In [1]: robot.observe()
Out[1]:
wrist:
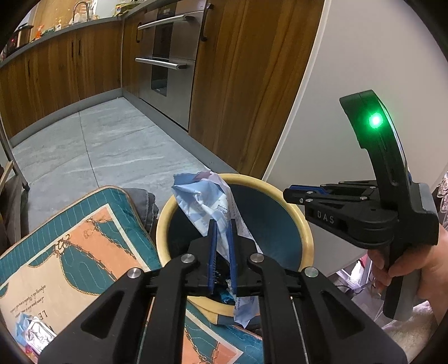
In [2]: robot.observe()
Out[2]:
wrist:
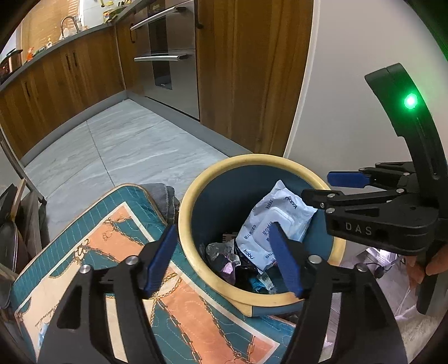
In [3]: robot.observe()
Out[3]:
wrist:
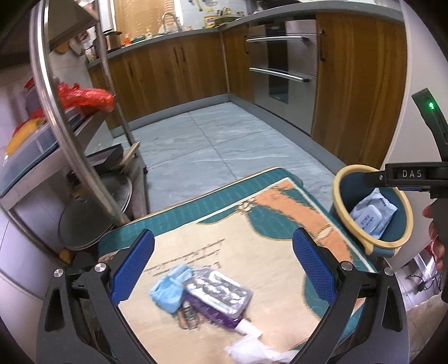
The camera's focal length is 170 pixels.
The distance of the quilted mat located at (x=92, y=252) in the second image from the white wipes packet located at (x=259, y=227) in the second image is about 33.9 cm.
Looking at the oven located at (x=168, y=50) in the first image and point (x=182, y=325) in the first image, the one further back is the oven located at (x=168, y=50) in the first image.
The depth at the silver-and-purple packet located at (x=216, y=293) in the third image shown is 21.7 cm.
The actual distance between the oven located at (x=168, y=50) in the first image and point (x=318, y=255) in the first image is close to 94.6 cm.
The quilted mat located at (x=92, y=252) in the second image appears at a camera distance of 21.3 cm.
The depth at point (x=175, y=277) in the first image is 6.2 cm.
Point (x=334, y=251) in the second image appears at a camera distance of 19.8 cm.
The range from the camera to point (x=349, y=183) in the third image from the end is 16.2 cm.
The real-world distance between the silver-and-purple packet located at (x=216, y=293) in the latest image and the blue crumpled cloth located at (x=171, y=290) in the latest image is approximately 7.7 cm.
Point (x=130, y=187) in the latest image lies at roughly 48.4 cm from the camera.
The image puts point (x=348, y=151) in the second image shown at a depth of 24.0 cm.
